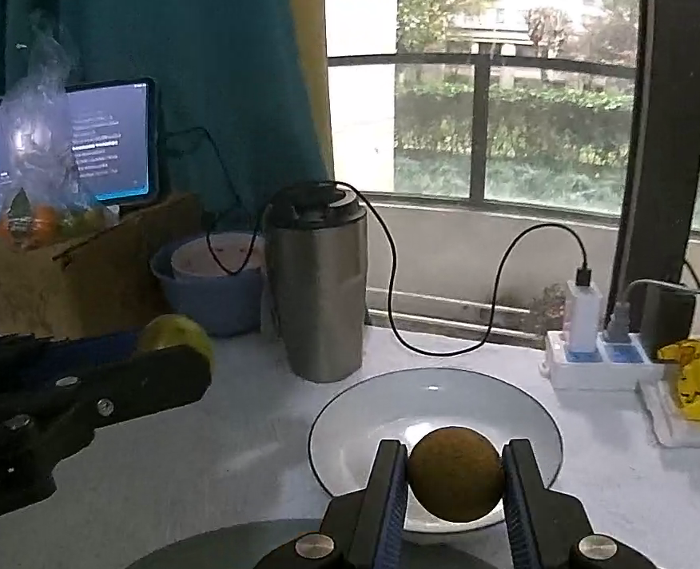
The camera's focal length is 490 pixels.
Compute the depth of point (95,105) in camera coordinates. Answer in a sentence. The z-distance from the camera to point (95,105) is 55.1 centimeters.
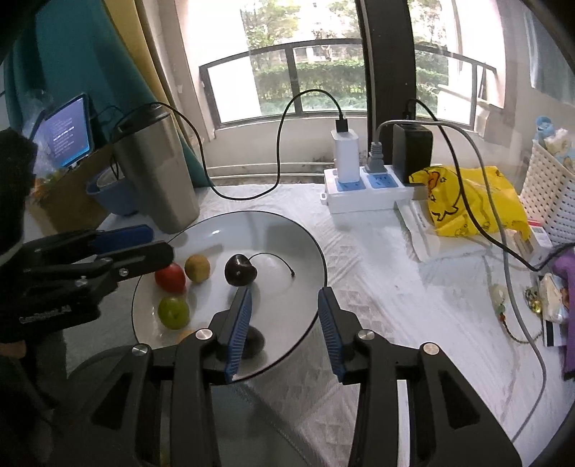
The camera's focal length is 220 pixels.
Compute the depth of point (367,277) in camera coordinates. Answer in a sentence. The z-distance from the camera to point (367,277) is 18.1 centimeters.
